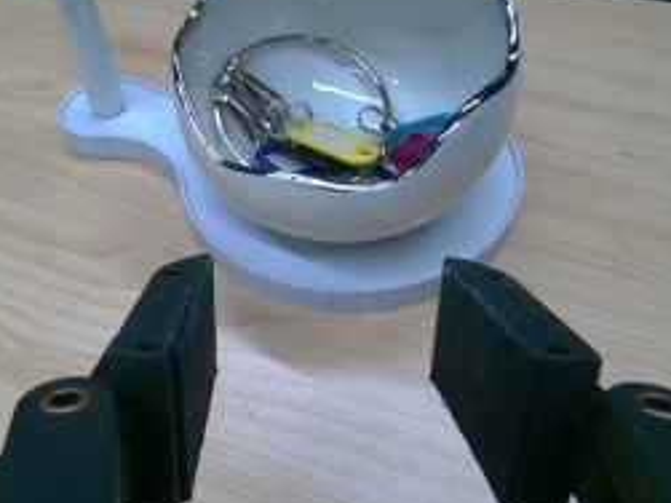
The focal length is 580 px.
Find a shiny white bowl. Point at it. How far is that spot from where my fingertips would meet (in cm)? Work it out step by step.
Where the fingertips would meet: at (325, 328), depth ≈ 11.2 cm
Shiny white bowl: at (423, 17), depth ≈ 25.3 cm
Forward = object depth − fingertip depth = 25.3 − 11.2 = 14.1 cm
Right of the fingertips ≈ 5.5 cm
Down from the fingertips ≈ -12.6 cm
Straight-line distance = √(forward² + right² + down²) = √(14.1² + 5.5² + (-12.6)²) = 19.7 cm
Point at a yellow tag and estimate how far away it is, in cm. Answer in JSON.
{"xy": [314, 135], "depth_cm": 26.6}
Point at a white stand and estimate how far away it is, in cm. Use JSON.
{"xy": [338, 276], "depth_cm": 24.7}
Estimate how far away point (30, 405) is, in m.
0.070
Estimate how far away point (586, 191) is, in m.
0.287
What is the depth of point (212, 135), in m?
0.243
